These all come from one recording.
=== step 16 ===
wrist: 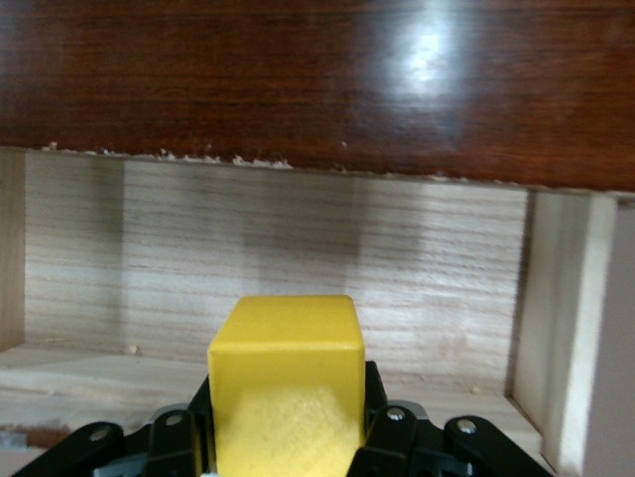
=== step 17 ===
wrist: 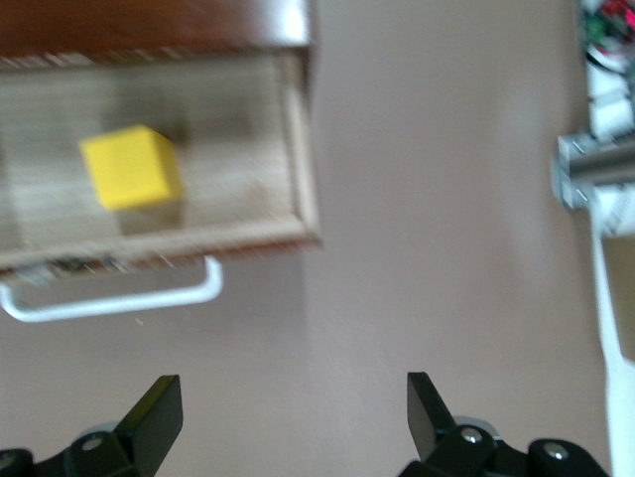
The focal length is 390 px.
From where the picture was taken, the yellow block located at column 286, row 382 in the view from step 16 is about 12.4 centimetres away.
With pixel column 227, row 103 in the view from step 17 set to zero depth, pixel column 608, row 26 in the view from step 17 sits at 12.9 centimetres.
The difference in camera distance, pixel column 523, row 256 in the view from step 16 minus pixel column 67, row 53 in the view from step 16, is 6.8 centimetres.
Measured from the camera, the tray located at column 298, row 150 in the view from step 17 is 28.0 centimetres away.
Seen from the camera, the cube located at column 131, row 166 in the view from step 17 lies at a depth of 27.5 centimetres.
